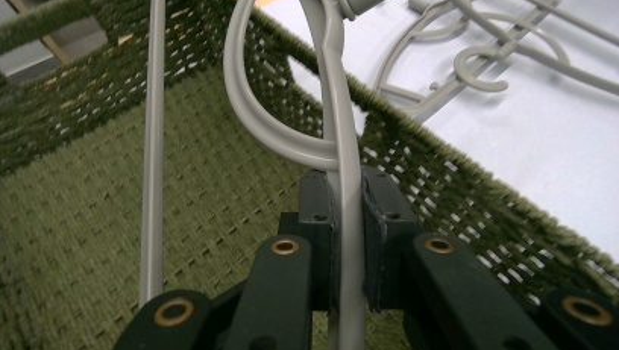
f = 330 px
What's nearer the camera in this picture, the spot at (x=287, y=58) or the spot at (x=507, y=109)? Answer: Going with the spot at (x=287, y=58).
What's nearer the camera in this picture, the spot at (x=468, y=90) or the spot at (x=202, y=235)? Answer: Going with the spot at (x=202, y=235).
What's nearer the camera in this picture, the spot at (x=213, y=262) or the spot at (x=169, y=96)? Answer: Going with the spot at (x=213, y=262).
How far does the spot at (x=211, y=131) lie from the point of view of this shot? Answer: Approximately 317 mm.
